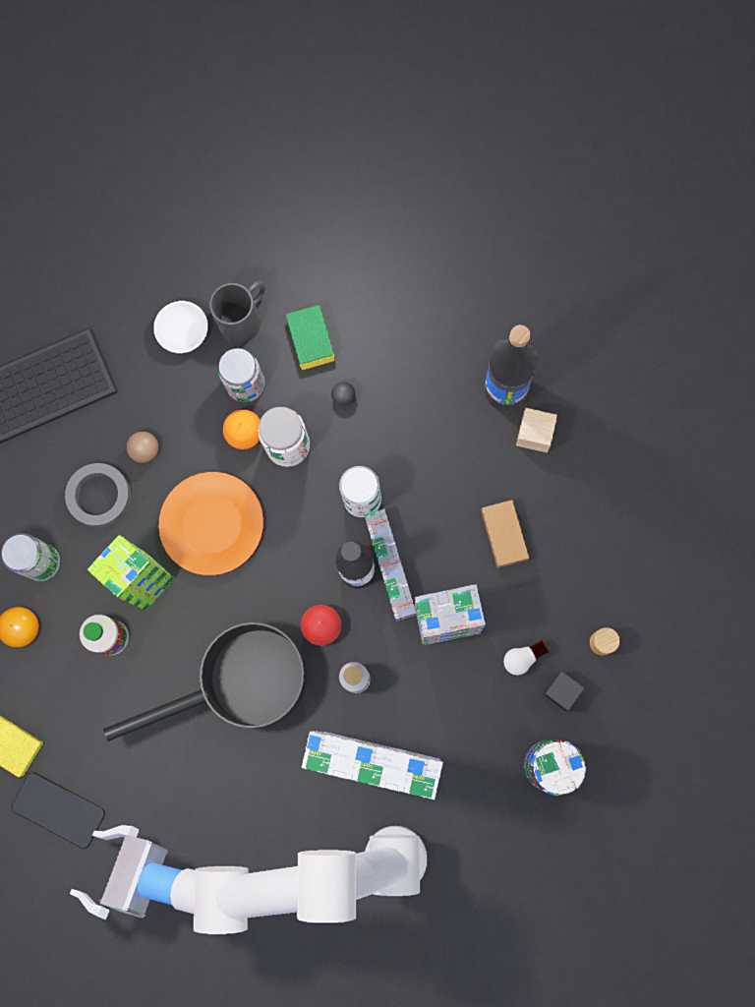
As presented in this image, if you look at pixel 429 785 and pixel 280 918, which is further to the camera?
pixel 280 918

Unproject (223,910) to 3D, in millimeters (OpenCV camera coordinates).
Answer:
(-220, 580, 1700)

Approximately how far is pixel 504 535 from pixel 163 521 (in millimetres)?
593

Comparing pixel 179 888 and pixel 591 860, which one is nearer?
pixel 179 888

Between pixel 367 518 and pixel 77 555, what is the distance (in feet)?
1.69

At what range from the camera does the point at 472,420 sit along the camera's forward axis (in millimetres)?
2108

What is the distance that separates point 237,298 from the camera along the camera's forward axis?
6.980ft

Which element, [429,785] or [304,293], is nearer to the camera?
[429,785]

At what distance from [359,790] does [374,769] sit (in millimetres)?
305

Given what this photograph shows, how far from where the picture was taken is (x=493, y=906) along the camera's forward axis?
1.95 metres

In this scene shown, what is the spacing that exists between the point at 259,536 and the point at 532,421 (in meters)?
0.51

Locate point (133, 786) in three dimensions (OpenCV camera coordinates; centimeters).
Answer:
(-41.1, 47.6, 200.5)

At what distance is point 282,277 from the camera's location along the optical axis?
7.122 ft

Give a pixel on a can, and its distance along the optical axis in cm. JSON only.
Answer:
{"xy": [360, 491], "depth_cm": 196.6}

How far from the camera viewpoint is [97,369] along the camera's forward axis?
2130 millimetres

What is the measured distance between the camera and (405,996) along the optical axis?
1928 mm

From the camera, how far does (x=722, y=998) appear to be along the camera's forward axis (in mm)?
1913

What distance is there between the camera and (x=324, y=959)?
194.3cm

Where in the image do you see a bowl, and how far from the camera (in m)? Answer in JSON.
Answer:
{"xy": [181, 326], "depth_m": 2.154}
